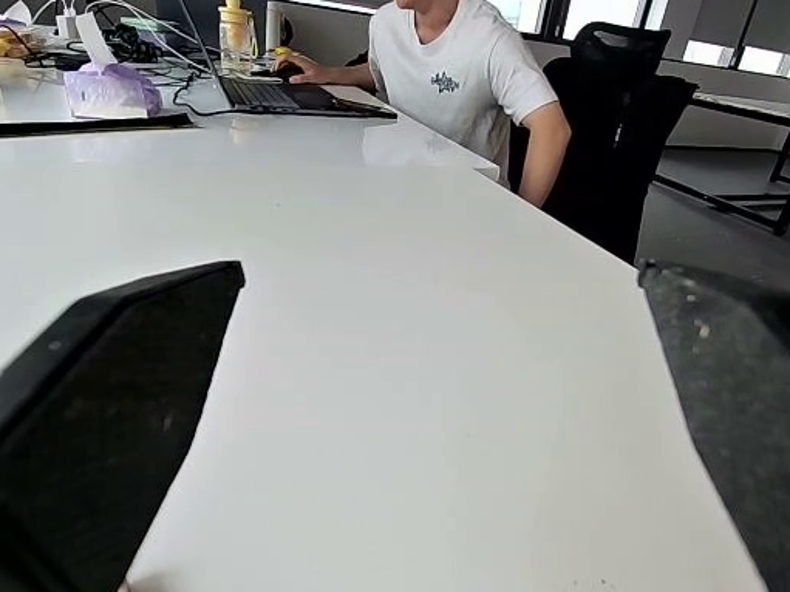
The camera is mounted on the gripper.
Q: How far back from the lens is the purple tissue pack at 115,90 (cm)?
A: 63.2 cm
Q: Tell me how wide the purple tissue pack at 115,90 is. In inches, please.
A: 2.8 in
